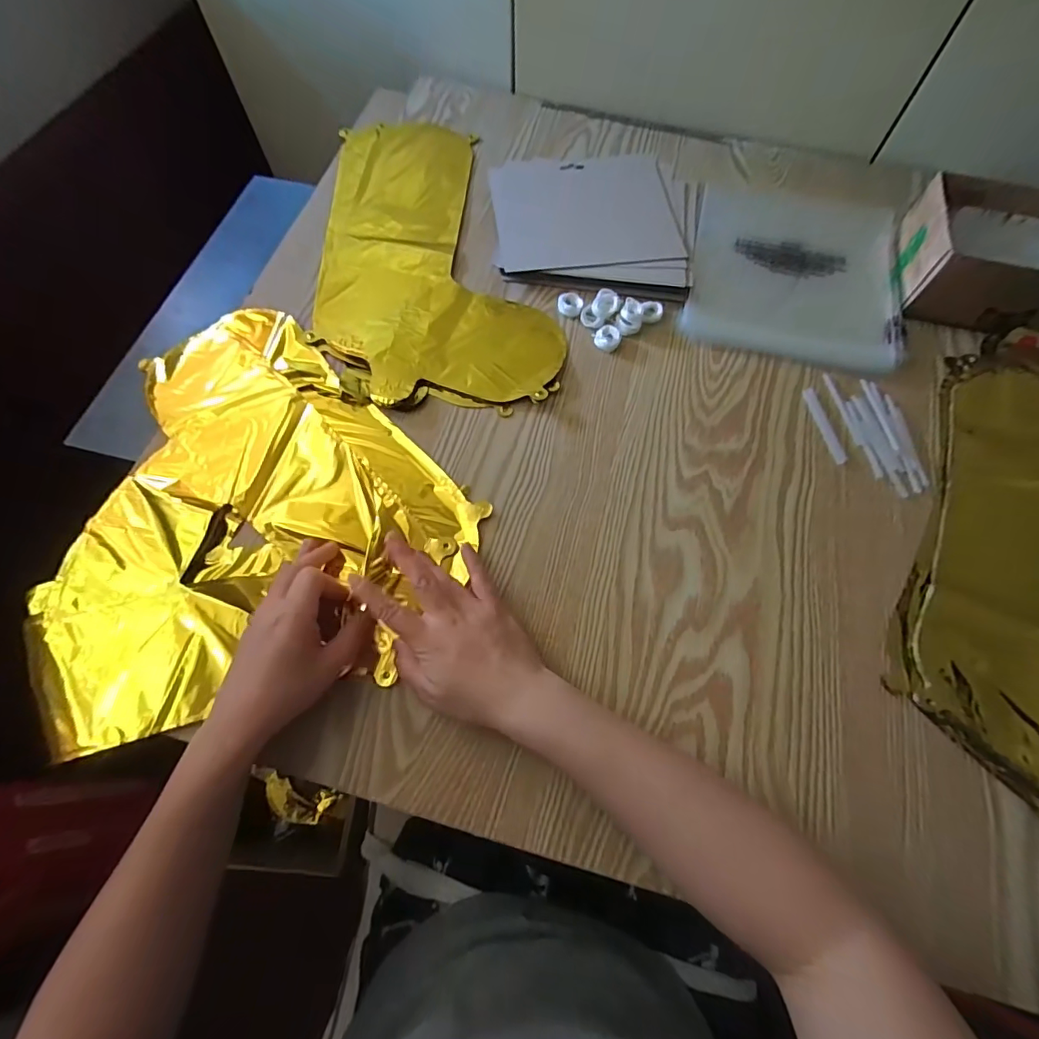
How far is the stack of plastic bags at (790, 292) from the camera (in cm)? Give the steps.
Edges: (690, 260), (899, 295)
Real size ≈ 22.2 cm
Size in the image = sqrt((899 - 690)^2 + (295 - 260)^2) = 212 px
Focal length ≈ 490 px
Distance = focal length * real size / size in the image = 490 * 22.2 / 212 = 51.3 cm
